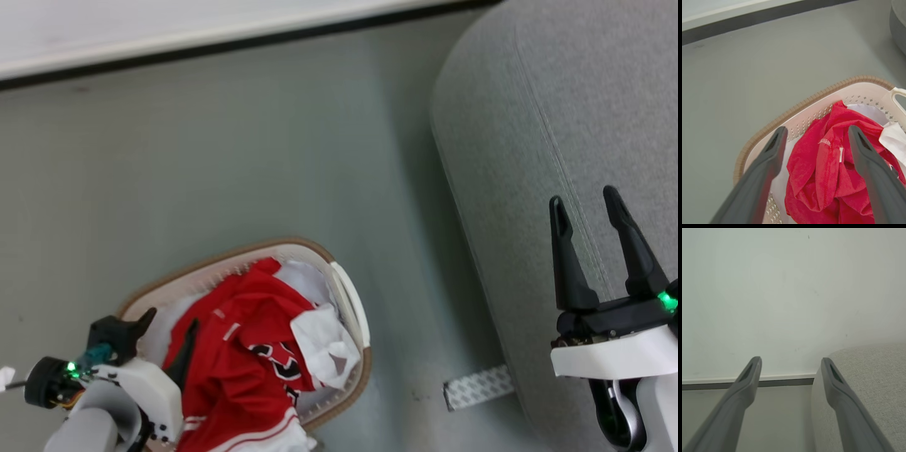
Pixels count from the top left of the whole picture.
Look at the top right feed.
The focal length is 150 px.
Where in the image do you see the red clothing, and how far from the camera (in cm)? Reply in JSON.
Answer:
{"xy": [820, 168], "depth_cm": 19.9}

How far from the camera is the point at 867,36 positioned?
510mm

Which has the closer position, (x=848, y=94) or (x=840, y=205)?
(x=840, y=205)

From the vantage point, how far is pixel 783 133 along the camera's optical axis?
0.327ft

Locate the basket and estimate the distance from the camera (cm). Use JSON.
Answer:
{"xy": [814, 99], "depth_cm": 25.8}

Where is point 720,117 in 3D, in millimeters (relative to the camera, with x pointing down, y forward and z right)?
(14, 408, -184)

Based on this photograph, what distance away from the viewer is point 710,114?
412 mm

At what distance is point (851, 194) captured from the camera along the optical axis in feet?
0.618

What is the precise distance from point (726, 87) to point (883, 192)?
0.456 m

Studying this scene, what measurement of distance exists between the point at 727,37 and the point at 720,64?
0.343 feet

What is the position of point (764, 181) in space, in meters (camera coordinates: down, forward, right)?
(0.032, 0.071, -0.014)

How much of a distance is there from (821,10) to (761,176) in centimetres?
64.6

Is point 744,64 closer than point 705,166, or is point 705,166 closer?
point 705,166

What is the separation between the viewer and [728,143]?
0.378 metres

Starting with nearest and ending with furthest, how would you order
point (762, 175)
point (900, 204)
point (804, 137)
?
point (900, 204) → point (762, 175) → point (804, 137)

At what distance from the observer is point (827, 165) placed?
7.73 inches

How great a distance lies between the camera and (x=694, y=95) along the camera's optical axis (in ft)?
1.431

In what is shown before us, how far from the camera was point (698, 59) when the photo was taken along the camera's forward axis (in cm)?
48.3

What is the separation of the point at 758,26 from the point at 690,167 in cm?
45.9
